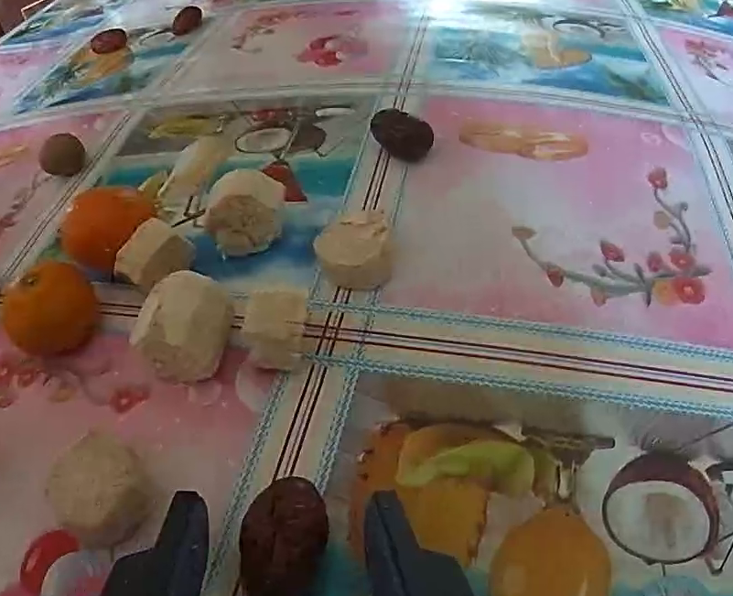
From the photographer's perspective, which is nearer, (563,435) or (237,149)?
(563,435)

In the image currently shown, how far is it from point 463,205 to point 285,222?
0.208 feet

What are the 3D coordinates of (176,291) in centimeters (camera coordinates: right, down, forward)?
(-5.1, -0.2, 14.7)

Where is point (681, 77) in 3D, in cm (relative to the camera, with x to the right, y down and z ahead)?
(17.8, -12.5, 26.2)

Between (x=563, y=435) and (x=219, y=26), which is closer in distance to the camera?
(x=563, y=435)

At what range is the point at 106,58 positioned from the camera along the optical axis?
355 millimetres

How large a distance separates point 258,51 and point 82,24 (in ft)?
0.86

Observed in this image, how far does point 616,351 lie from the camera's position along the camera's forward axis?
150 millimetres

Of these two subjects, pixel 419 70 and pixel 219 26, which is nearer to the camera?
pixel 419 70

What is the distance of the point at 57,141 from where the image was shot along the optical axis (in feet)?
0.77

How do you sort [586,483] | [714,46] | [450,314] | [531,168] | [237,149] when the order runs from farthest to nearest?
[714,46]
[237,149]
[531,168]
[450,314]
[586,483]

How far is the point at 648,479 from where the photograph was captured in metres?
0.12

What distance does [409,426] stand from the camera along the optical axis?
0.460 ft

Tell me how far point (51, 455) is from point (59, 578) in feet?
0.13

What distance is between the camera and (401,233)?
189 mm

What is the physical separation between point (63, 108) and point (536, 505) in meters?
0.34

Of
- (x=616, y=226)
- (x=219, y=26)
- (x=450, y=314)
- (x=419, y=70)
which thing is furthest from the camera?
(x=219, y=26)

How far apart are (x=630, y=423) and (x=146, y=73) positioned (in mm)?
323

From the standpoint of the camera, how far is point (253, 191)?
0.17m

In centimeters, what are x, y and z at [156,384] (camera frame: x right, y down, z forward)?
(-6.1, 2.5, 15.6)

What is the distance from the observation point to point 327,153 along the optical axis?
0.23 m

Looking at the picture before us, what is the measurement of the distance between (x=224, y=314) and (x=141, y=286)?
37mm

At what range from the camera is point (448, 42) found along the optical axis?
292mm
